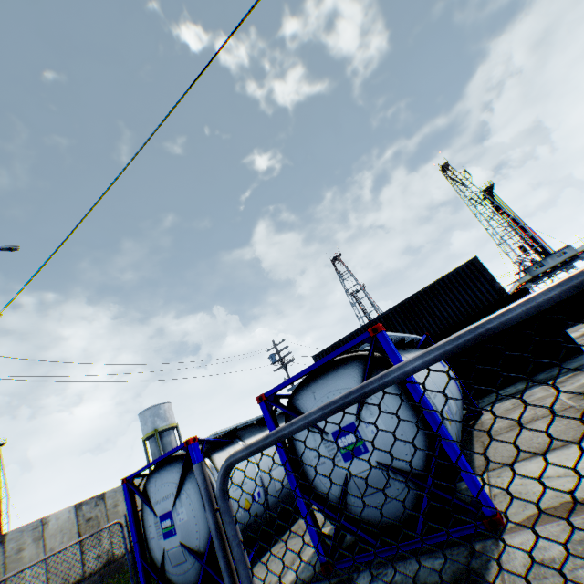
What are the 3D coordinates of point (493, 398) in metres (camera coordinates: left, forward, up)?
(-7.49, 10.88, -3.96)

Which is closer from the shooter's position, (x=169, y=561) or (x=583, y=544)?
(x=583, y=544)

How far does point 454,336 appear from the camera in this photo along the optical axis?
1.17 meters

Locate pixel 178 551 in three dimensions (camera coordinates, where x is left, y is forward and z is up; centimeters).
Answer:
(253, 651, -579)

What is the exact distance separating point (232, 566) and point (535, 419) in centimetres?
806

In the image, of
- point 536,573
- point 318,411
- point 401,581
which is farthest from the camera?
point 401,581

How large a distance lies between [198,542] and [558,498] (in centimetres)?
668

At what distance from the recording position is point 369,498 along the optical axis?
4.70 m

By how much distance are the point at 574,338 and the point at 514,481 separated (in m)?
14.8

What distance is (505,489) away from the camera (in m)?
1.04

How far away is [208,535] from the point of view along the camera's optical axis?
20.8 ft

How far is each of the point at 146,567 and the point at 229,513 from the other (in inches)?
323

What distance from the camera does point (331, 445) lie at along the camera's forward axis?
507cm

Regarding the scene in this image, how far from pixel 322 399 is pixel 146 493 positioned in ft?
19.0

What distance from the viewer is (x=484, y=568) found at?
3.24 meters

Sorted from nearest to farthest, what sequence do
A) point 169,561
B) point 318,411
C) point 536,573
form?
point 318,411 → point 536,573 → point 169,561

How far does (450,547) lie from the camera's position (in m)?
3.86

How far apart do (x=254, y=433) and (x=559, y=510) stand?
7.15m

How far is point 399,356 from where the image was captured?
477 centimetres

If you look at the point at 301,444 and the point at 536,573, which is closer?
the point at 536,573

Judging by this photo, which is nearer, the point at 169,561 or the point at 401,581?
the point at 401,581

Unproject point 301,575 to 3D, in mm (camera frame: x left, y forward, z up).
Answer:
(-168, 5125, -4973)

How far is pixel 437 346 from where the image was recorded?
1.19 m
